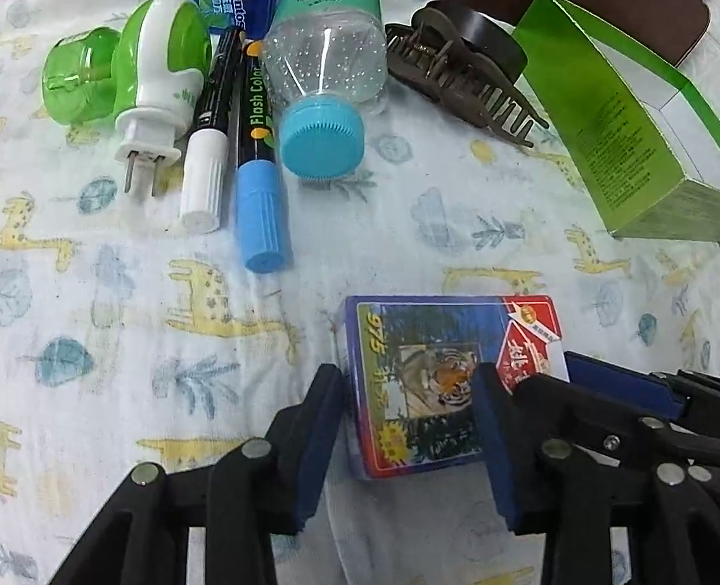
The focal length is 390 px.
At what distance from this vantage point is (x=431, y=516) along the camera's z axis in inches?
4.54

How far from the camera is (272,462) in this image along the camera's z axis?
0.251 ft

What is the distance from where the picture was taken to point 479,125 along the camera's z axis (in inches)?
8.06

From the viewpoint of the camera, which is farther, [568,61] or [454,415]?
[568,61]

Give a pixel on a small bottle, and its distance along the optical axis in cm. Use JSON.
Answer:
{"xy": [331, 59], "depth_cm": 12.8}

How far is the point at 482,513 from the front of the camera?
119 millimetres

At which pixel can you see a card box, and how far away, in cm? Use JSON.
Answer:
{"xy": [431, 382], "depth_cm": 12.0}

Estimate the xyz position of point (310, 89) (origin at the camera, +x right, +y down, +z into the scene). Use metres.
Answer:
(-0.020, -0.073, 0.126)

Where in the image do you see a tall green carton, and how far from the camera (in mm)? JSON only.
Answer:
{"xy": [641, 130], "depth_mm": 168}

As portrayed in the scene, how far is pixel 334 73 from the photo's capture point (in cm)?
12.8

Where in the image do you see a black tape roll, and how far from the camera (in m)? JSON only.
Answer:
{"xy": [490, 33], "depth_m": 0.168}

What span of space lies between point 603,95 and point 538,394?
0.203 metres

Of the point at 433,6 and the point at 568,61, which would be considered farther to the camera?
the point at 568,61

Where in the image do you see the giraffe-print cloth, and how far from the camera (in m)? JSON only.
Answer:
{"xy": [96, 307], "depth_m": 0.116}

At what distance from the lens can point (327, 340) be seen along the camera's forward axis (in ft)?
0.438

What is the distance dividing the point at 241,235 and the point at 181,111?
58mm

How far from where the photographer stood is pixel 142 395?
0.360 feet

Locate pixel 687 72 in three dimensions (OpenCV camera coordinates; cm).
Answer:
(39.7, -27.7, 29.2)

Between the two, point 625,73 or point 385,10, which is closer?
point 385,10

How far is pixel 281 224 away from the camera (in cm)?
13.5

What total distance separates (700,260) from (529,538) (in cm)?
27.6

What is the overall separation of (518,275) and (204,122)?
0.508ft
